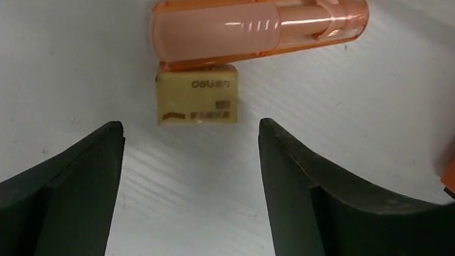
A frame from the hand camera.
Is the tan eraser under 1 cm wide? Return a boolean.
False
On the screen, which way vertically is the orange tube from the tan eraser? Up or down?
Up
